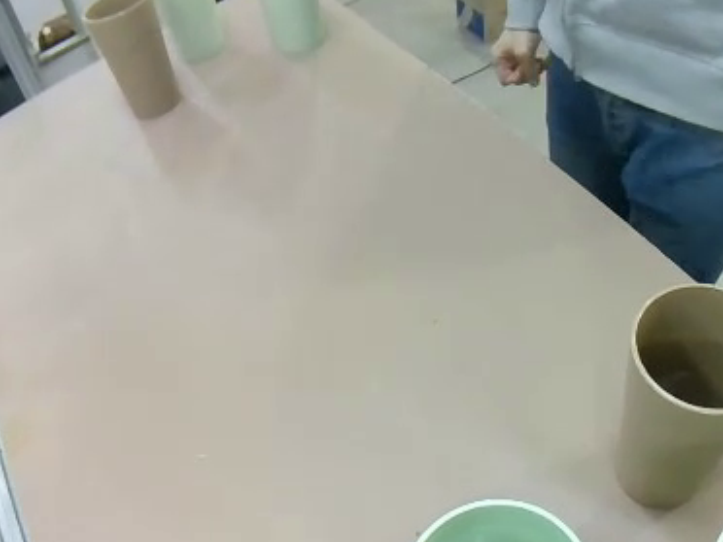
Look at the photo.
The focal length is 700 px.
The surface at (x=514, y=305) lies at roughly 586 millimeters from the camera.
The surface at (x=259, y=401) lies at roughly 569 millimeters from the camera.
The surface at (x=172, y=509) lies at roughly 518 millimeters from the camera.
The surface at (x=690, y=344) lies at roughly 396 millimeters from the camera.
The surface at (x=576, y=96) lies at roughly 816 millimeters from the camera.
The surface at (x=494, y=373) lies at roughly 546 millimeters from the camera.
